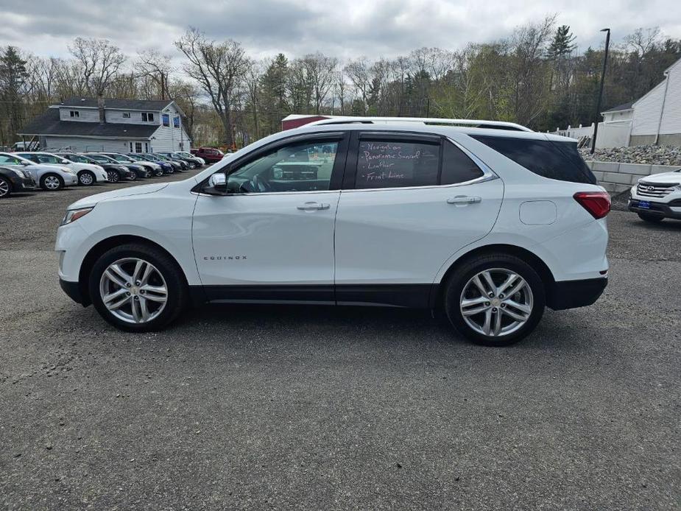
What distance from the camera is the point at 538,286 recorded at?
11.6 feet

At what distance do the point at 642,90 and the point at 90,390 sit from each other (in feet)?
261

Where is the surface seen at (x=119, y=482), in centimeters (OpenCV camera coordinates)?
(-106, 109, 215)

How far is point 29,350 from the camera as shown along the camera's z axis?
353cm

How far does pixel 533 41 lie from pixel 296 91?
4248cm

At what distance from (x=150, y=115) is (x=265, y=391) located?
5474 centimetres

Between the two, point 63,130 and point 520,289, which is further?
point 63,130

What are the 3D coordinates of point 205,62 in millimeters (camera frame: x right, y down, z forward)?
(-19004, -27147, 63015)

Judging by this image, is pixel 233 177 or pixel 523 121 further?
pixel 523 121

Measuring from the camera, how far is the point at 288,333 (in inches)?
154

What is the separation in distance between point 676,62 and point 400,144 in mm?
42455

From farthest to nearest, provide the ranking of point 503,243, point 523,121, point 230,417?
point 523,121 > point 503,243 > point 230,417

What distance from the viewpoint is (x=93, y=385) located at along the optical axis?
301cm

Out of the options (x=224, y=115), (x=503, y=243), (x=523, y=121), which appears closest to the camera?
(x=503, y=243)

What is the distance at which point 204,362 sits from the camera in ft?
11.1

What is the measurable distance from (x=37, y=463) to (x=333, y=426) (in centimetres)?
153

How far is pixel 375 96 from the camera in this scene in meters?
76.4

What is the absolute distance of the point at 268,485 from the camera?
2.14 m

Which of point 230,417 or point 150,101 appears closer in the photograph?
point 230,417

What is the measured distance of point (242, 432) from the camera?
2539 millimetres

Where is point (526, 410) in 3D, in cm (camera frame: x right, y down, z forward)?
(117, 97, 280)

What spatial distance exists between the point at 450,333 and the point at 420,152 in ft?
5.28

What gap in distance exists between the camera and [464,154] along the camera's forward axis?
360cm
